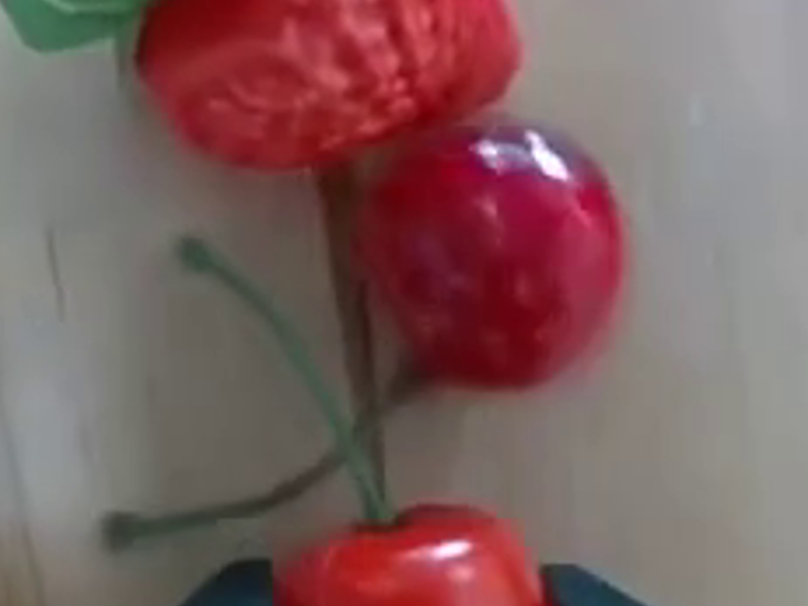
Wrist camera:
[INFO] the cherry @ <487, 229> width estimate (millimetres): 23
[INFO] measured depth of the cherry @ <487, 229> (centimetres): 9.9
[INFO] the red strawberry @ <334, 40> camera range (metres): 0.090
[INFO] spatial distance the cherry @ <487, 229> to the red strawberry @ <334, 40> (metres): 0.021
